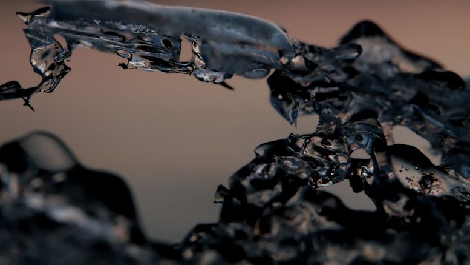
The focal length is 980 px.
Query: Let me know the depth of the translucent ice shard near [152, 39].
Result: About 0.213 m.
